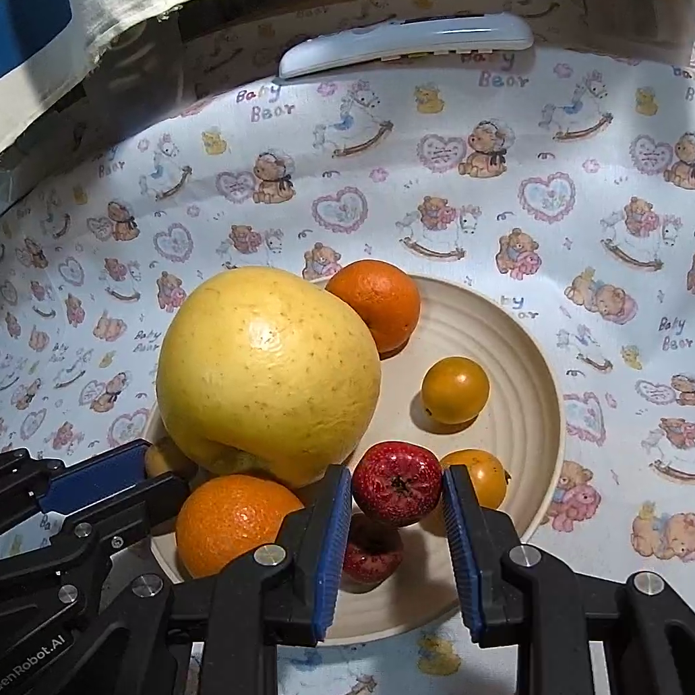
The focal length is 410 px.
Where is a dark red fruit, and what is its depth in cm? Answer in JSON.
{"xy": [398, 476], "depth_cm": 11.6}
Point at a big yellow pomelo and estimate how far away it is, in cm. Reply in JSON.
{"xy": [267, 369], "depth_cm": 11.7}
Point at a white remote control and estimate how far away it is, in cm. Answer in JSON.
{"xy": [387, 41], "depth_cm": 16.3}
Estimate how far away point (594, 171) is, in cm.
20.9
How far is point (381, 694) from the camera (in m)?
0.113
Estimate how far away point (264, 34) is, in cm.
25.1
